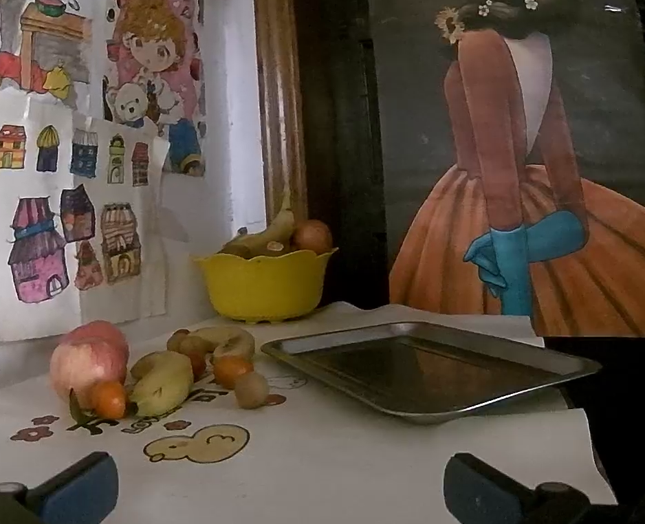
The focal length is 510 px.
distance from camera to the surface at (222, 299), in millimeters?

741 millimeters

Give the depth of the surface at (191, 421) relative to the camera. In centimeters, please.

33.9 centimeters

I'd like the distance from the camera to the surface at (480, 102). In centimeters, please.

99.3 centimeters

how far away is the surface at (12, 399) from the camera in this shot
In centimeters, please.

38.1 centimeters

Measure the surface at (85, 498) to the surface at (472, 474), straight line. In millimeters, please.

88 millimeters

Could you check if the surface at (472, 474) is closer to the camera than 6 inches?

Yes

